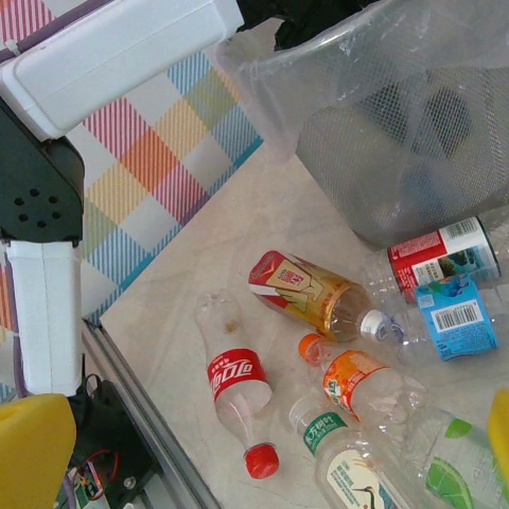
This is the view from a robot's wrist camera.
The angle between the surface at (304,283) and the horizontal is 2°.
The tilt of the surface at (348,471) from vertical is 87°.
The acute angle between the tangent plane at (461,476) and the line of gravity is 83°.
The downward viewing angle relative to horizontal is 37°.
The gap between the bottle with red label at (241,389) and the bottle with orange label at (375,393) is 0.042 m.
